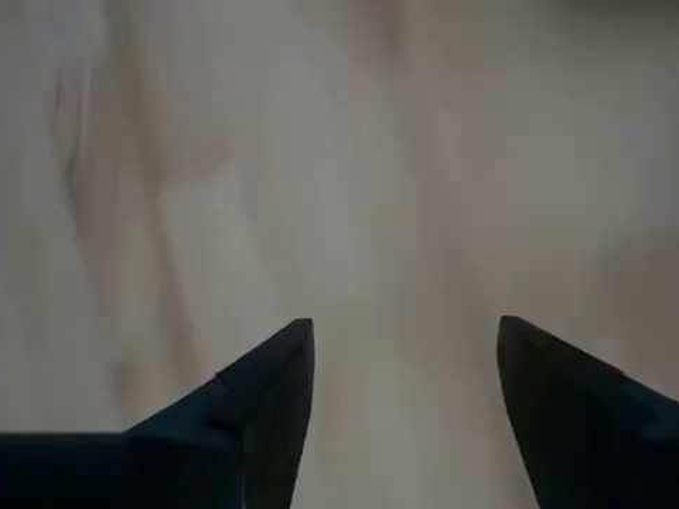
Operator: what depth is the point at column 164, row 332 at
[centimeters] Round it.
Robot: Roughly 22 centimeters from the viewpoint.
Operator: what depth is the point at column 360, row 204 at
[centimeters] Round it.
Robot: Roughly 21 centimeters from the viewpoint.
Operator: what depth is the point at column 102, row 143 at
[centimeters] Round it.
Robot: Roughly 24 centimeters from the viewpoint.
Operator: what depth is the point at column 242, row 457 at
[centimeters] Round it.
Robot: Roughly 6 centimeters from the viewpoint.
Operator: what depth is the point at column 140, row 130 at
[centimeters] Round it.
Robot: Roughly 23 centimeters from the viewpoint.
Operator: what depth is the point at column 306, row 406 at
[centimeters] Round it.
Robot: Roughly 10 centimeters from the viewpoint.
